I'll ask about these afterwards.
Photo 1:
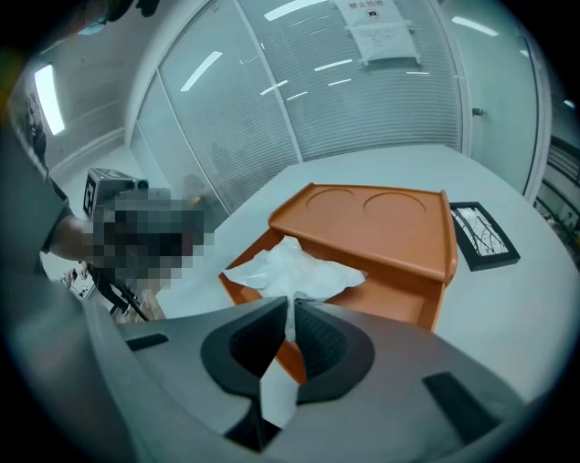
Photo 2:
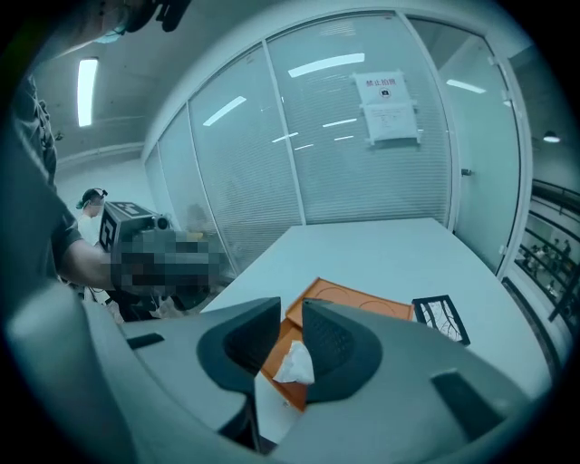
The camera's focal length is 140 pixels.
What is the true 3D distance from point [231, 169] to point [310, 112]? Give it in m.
0.822 m

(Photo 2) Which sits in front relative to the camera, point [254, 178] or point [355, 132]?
point [355, 132]

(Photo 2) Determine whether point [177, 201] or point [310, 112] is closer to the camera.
point [310, 112]

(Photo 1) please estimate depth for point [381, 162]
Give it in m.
0.471 m

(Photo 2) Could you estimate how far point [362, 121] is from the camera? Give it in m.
0.660 m

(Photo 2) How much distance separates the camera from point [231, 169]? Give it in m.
1.148 m

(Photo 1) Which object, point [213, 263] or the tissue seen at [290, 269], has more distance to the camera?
point [213, 263]

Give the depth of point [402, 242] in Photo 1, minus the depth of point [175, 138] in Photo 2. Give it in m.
-1.178 m

